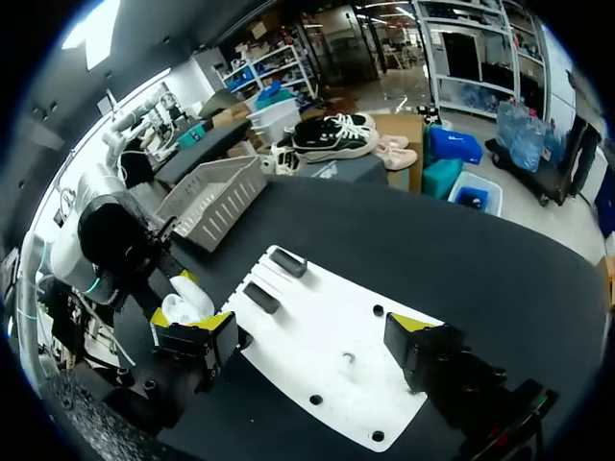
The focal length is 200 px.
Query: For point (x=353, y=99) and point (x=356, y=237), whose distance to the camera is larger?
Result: point (x=353, y=99)
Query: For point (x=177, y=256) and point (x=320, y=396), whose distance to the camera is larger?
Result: point (x=177, y=256)
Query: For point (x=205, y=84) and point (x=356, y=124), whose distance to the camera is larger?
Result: point (x=205, y=84)
